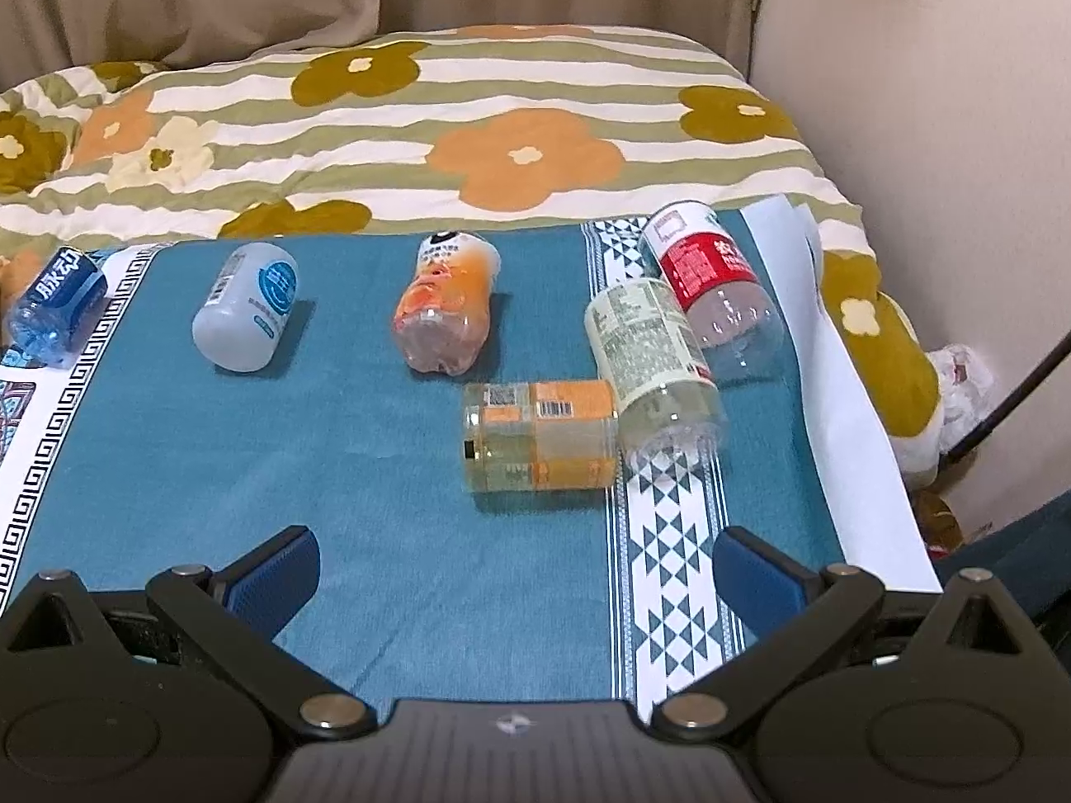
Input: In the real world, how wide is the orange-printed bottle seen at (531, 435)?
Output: 7.5 cm
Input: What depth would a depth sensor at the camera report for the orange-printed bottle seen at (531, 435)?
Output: 30.0 cm
